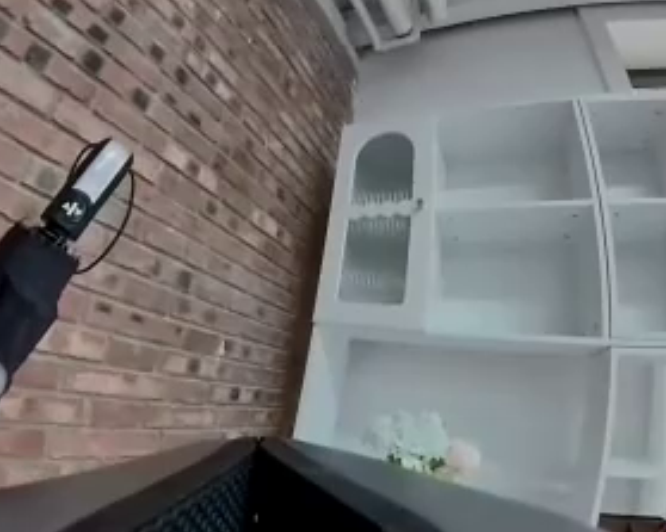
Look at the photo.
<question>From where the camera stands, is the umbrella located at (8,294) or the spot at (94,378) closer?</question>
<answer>The umbrella located at (8,294) is nearer the lens.</answer>
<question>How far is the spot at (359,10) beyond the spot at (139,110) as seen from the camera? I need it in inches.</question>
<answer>The spot at (359,10) is farther by 26.8 inches.</answer>
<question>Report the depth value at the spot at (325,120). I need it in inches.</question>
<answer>About 51.1 inches from the camera.</answer>
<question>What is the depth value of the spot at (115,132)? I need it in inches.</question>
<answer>About 21.1 inches.</answer>
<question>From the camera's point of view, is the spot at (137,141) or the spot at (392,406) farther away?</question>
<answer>The spot at (392,406) is the farther one.</answer>
